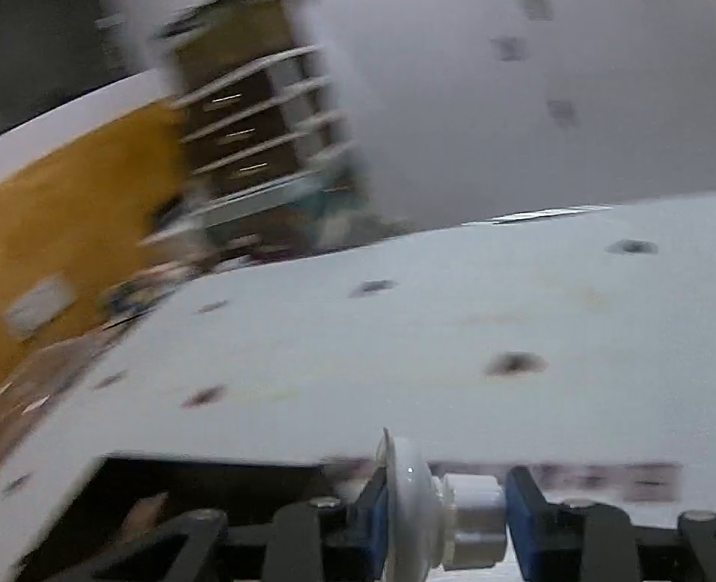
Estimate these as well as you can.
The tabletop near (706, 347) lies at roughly 0.293 meters from the camera.
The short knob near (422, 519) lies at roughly 0.119 meters from the camera.
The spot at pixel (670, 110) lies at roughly 1.011 meters from the camera.
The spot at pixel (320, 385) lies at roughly 0.437 meters from the camera.
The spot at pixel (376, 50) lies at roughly 1.261 meters from the camera.
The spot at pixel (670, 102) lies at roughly 1.004 meters from the camera.
